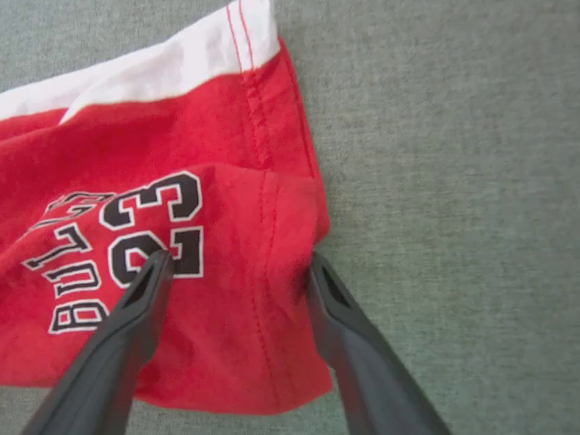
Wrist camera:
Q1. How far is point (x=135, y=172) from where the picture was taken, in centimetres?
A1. about 12.6 cm

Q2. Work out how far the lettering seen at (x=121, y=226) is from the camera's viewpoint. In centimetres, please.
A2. about 9.9 cm

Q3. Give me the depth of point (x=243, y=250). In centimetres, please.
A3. about 10.4 cm

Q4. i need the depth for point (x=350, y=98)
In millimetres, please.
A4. about 135 mm

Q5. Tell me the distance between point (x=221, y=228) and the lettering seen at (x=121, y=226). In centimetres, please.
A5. about 3.1 cm

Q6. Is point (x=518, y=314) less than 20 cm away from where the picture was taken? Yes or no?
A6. yes

